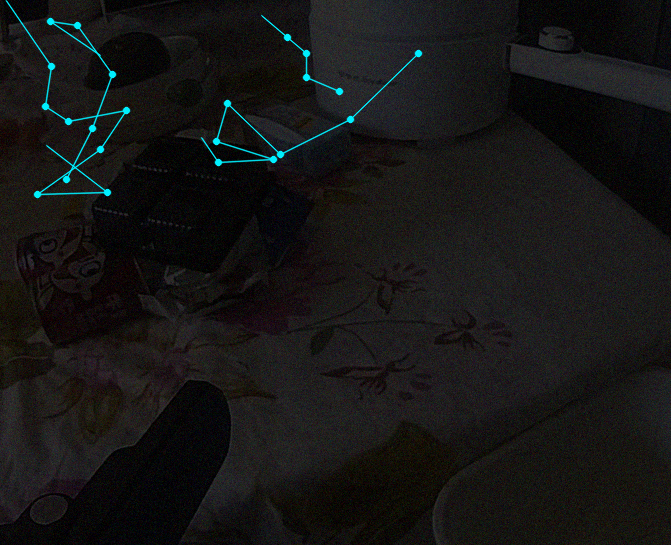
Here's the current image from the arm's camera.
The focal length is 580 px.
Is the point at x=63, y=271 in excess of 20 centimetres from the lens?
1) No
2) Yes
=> 2
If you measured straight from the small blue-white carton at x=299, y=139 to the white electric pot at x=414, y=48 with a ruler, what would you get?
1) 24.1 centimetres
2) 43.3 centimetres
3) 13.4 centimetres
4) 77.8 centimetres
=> 3
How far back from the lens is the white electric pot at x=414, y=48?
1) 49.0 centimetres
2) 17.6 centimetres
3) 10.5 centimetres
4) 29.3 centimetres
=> 1
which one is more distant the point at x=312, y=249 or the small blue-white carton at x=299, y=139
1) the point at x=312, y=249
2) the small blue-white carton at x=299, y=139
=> 2
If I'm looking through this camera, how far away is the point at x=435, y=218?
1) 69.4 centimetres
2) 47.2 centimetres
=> 2
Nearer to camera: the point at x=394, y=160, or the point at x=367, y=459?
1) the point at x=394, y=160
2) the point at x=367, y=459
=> 2
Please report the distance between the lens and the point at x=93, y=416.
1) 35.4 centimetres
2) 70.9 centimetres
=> 1
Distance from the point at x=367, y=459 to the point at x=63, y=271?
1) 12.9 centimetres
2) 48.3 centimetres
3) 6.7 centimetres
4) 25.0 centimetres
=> 4
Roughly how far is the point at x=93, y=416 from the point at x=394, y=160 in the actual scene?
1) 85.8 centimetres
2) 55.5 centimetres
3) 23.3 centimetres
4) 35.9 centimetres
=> 4
